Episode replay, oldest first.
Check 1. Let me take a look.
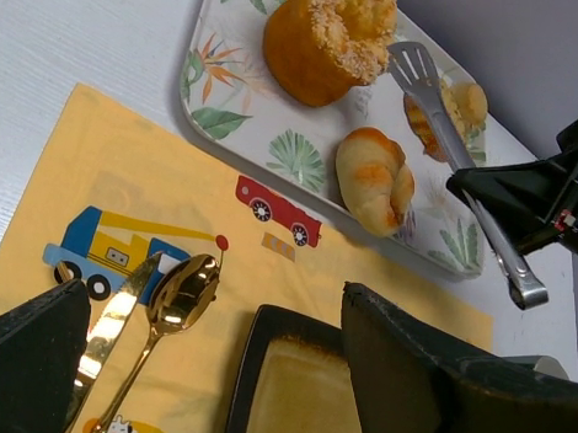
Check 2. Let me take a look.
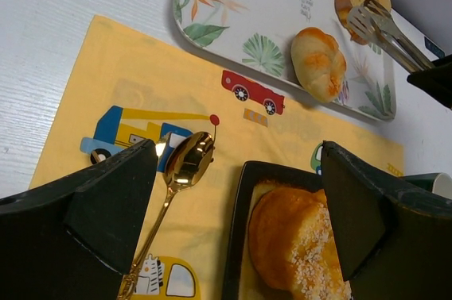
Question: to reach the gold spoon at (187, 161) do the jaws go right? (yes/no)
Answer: no

